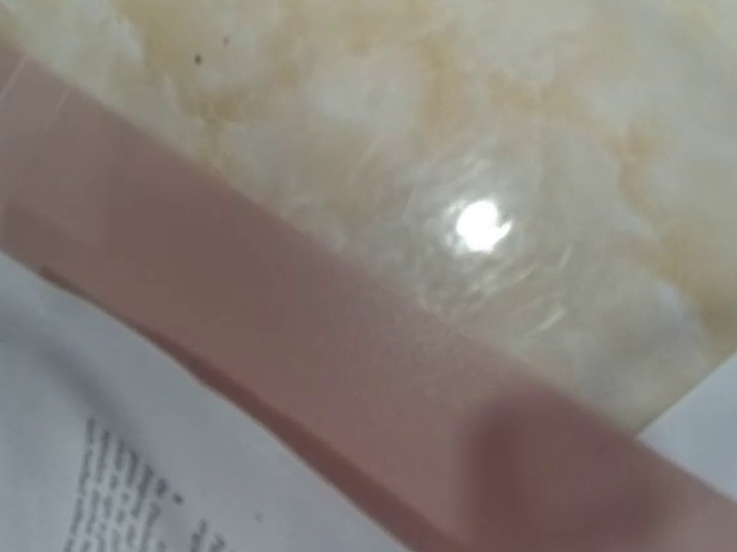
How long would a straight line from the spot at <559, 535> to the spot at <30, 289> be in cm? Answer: Around 13.8 centimeters
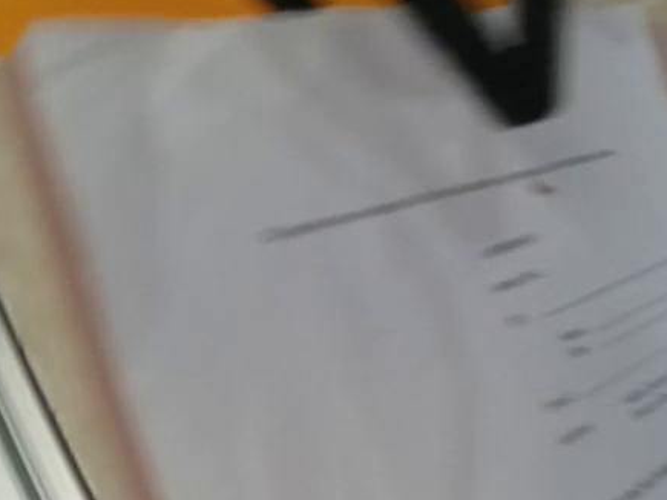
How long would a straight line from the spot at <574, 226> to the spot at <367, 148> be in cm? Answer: Around 7.7 centimeters
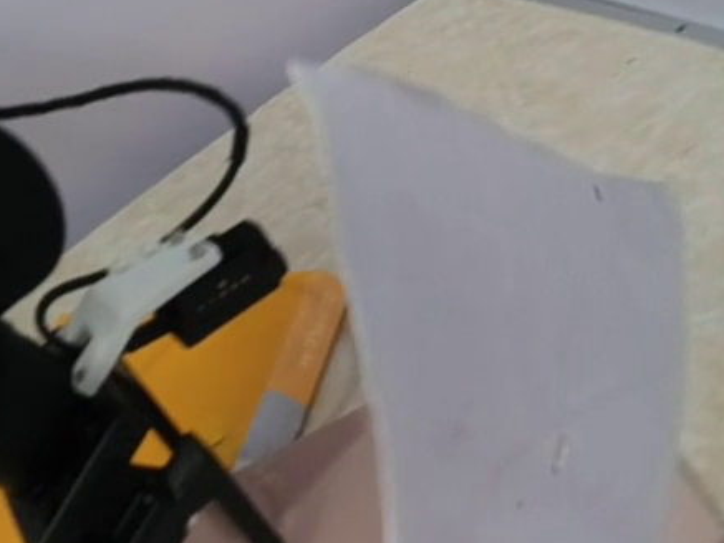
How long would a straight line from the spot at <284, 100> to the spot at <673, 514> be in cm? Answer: Around 52.5 centimeters
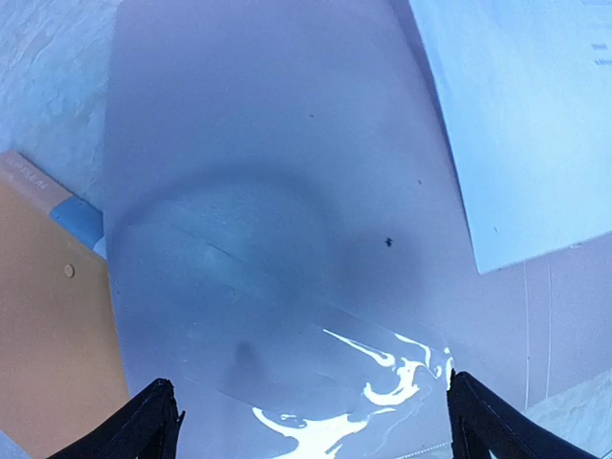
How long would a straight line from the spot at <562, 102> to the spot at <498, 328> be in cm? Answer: Around 15.5 centimeters
